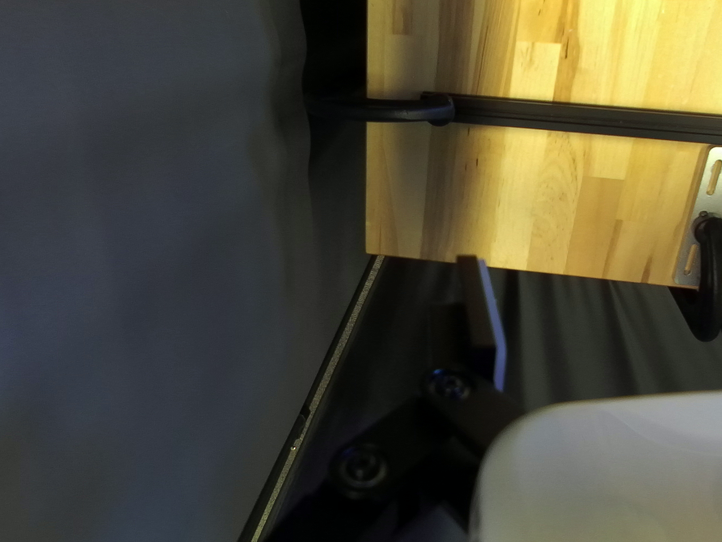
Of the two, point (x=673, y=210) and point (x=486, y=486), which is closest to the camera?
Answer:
point (x=486, y=486)
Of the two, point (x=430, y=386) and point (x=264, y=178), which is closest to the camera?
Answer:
point (x=430, y=386)
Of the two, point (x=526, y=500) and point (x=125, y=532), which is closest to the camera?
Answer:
point (x=526, y=500)
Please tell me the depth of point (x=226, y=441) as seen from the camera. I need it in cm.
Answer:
52.8
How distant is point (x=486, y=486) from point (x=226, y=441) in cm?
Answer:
49.4
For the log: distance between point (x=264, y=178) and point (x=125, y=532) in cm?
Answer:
30.6
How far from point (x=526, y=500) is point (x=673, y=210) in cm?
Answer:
47.6
